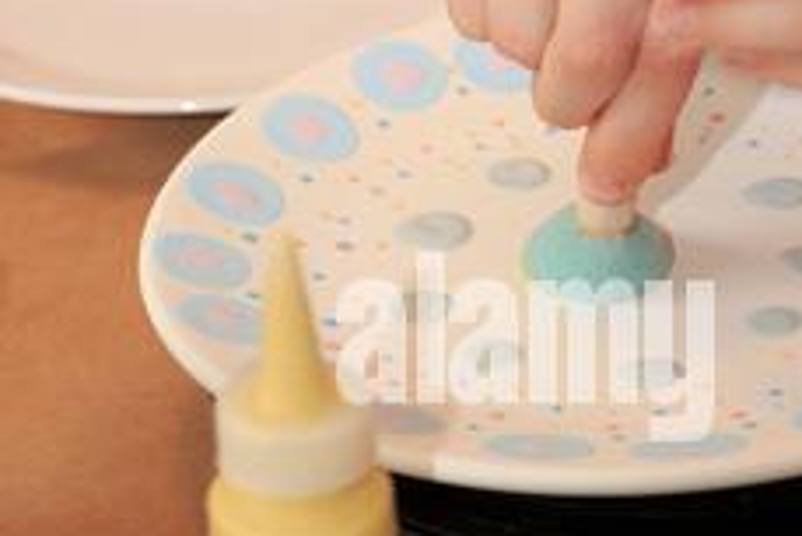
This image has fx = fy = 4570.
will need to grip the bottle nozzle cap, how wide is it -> 28mm
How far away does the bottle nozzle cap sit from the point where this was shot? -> 883mm
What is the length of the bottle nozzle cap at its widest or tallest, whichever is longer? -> 50mm
